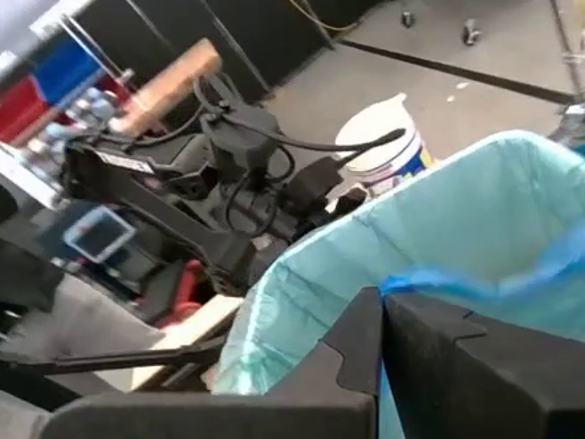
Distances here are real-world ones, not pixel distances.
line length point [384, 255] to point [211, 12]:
4.57m
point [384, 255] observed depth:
0.33m
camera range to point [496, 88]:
2.33m
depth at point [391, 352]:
0.08m
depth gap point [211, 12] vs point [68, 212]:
1.86m
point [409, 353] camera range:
0.07m
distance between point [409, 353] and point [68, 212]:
2.68m
